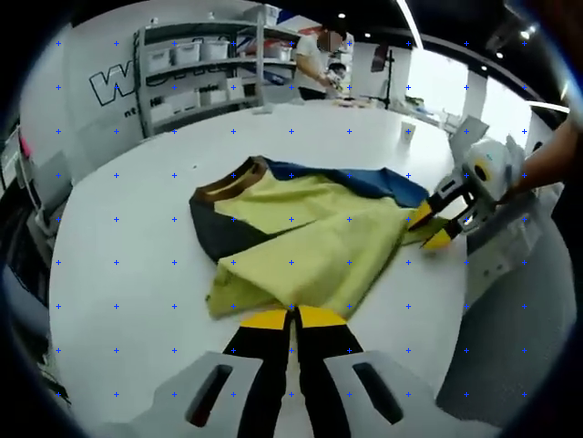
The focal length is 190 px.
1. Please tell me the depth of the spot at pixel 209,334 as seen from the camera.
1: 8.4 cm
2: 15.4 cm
2
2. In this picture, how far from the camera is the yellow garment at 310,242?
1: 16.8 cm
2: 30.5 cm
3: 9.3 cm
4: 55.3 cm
1
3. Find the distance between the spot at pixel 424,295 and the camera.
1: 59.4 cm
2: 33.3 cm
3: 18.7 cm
3
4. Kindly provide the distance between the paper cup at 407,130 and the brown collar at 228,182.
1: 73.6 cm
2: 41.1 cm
1
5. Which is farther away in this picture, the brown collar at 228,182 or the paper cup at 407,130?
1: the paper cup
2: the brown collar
1
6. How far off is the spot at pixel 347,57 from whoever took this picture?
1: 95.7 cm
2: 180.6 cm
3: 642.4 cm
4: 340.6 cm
4
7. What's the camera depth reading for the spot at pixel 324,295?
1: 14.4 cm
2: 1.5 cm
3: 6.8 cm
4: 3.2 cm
1
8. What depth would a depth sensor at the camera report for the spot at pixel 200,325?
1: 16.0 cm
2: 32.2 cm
1
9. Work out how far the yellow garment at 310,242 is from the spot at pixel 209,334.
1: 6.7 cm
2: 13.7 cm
2
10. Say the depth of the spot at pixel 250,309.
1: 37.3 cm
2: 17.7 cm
2
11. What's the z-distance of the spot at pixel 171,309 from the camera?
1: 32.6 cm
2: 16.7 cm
2
